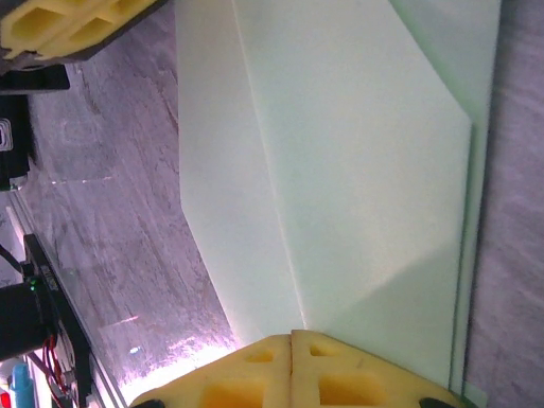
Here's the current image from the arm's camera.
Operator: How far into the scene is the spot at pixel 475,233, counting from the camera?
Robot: Close to 6.0 cm.
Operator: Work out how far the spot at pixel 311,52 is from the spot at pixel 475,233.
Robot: Straight line: 4.5 cm.
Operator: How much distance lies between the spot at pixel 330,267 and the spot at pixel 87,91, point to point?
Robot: Around 17.6 cm, point to point.
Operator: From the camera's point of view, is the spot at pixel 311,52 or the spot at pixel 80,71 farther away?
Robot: The spot at pixel 80,71 is further.
